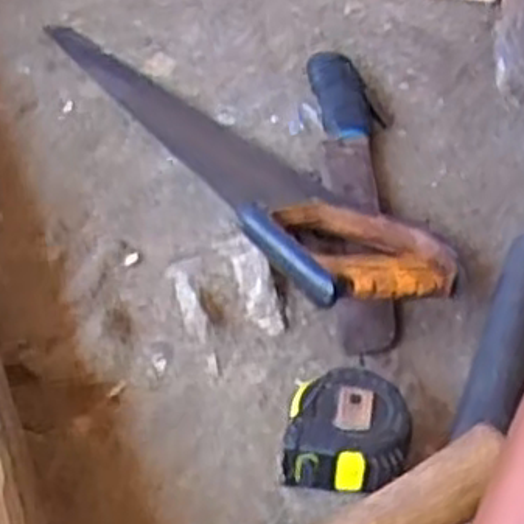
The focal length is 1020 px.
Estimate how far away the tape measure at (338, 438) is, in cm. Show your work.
Opposite edges: (284, 431), (412, 431)
Physical size ≈ 8.3 cm
Size in the image = 412 - 284 = 128 px
Distance = focal length · physical size / size in the image = 1020 · 8.3 / 128 = 66.1 cm
